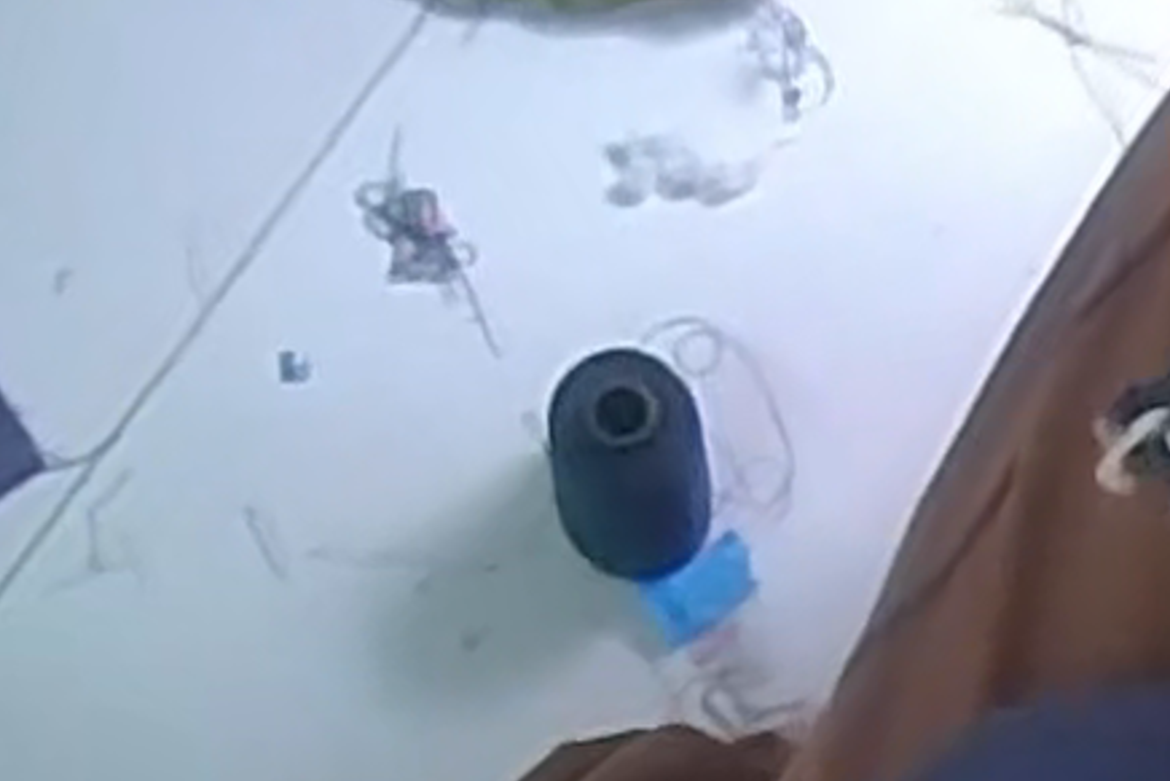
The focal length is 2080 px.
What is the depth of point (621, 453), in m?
0.702
